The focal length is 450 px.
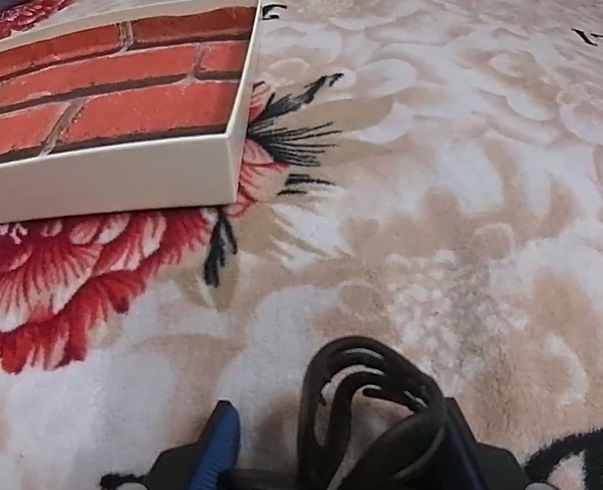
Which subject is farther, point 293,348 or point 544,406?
point 293,348

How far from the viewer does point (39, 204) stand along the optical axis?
0.19 m

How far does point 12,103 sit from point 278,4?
0.28 metres

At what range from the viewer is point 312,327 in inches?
5.86

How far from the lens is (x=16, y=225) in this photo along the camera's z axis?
0.20 metres

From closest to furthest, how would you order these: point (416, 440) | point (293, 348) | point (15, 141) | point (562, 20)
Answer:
1. point (416, 440)
2. point (293, 348)
3. point (15, 141)
4. point (562, 20)

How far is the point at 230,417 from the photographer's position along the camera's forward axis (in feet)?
0.36

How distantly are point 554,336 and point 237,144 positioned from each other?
14.7 cm

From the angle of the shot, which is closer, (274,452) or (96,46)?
(274,452)

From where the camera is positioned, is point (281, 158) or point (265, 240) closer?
point (265, 240)

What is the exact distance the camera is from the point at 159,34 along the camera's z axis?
0.35m

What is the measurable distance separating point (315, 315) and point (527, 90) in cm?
22.8

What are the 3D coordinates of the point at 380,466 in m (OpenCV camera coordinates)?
(0.015, 0.044, 0.081)

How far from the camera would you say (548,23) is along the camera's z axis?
0.42 m

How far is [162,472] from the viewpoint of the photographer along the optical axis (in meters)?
0.08

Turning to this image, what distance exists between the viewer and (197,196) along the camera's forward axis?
19.0 cm

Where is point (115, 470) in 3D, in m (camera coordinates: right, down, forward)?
(-0.056, 0.065, 0.113)

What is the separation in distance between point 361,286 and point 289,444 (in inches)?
2.51

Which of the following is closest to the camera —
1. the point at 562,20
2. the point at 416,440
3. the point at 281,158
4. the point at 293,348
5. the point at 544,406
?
the point at 416,440

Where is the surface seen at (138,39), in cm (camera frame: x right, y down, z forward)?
(-14.6, -18.4, 35.5)

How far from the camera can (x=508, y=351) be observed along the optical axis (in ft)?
0.44

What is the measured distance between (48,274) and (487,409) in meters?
0.18

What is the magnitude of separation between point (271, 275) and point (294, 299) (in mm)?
15
